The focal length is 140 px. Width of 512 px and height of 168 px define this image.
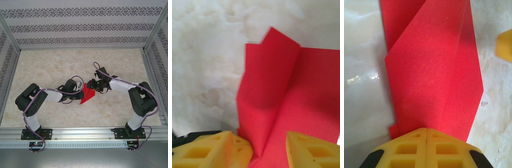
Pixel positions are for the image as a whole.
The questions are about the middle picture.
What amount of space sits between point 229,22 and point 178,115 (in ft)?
0.67

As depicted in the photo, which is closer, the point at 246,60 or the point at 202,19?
the point at 246,60

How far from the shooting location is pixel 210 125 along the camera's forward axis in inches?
7.92

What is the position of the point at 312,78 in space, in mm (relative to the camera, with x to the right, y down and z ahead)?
(44, -4, 105)

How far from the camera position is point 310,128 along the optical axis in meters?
0.11

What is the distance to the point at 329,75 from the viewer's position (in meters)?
0.10

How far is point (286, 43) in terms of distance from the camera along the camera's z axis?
0.359 feet

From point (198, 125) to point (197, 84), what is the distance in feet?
0.22

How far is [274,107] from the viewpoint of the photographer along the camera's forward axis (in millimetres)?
119

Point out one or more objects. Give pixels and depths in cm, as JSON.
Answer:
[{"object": "sheet", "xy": [304, 97], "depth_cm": 11.1}]

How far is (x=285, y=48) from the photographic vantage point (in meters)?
0.11

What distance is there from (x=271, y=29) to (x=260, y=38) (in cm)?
1.3

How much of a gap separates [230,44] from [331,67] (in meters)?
0.10

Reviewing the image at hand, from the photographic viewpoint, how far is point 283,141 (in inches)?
5.15

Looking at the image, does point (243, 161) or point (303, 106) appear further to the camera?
point (243, 161)

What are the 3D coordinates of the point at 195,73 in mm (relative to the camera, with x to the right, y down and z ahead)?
(-86, -15, 196)

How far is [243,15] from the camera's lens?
0.13m

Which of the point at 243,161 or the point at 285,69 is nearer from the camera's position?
the point at 285,69
